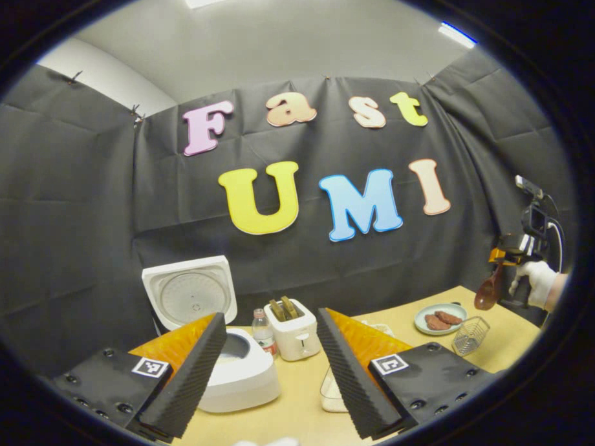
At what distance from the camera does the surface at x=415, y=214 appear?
882 millimeters
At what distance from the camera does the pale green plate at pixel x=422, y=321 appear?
595 millimeters
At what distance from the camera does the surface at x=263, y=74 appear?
1808 millimeters
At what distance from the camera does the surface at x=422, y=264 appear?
875 millimeters
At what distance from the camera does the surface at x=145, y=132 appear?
877 millimeters
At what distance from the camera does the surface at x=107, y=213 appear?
660 millimeters
